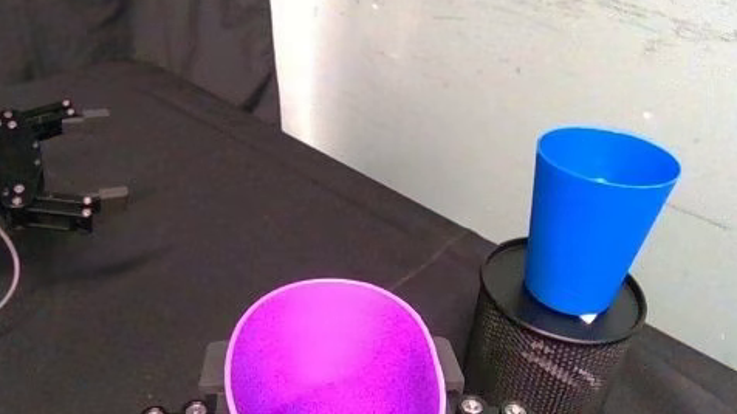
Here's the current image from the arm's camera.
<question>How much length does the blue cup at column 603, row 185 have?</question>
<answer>3.7 inches</answer>
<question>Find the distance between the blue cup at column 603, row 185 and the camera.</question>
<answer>10.4 inches</answer>
